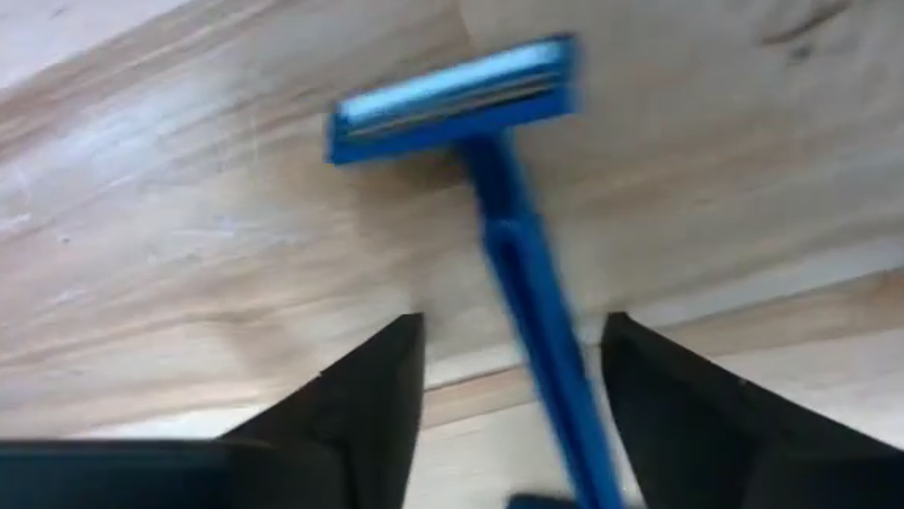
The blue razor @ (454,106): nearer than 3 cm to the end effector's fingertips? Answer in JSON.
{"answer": false}
